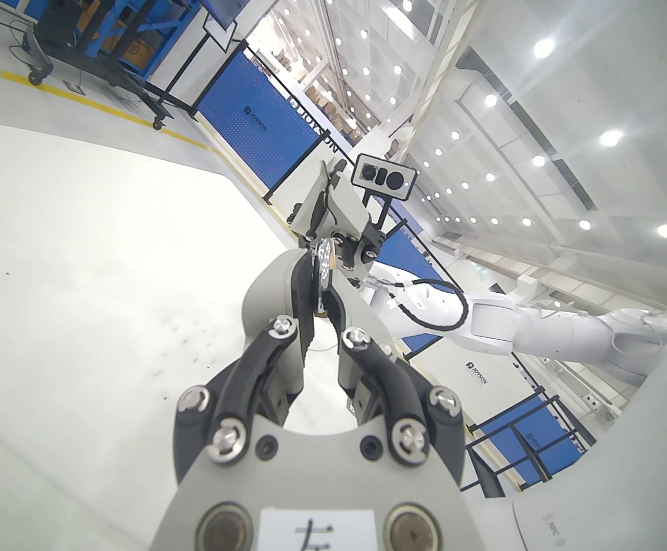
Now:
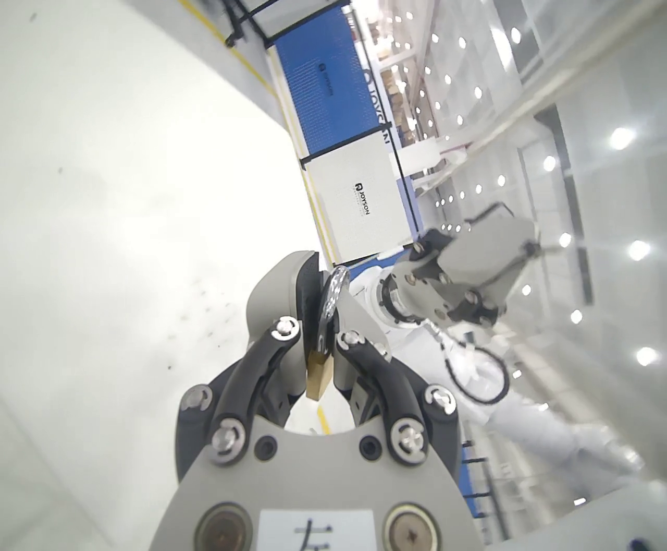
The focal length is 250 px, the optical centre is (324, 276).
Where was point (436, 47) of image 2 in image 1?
[343, 48]
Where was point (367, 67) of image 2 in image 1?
[288, 94]
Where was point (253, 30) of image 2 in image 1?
[174, 106]
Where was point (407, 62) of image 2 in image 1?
[324, 72]
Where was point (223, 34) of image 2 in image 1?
[149, 120]
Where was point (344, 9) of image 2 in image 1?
[246, 54]
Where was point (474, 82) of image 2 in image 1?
[390, 62]
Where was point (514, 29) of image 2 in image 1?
[404, 1]
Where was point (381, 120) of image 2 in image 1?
[319, 131]
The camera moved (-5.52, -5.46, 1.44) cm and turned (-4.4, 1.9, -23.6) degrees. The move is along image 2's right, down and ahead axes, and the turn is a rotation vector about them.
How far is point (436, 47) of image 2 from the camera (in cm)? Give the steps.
Same point in image 1: (343, 48)
Lens distortion: too large to triangulate
Estimated depth ≈ 553.6 cm
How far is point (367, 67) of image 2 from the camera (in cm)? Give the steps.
Same point in image 1: (288, 94)
Lens distortion: too large to triangulate
Estimated depth ≈ 288.5 cm
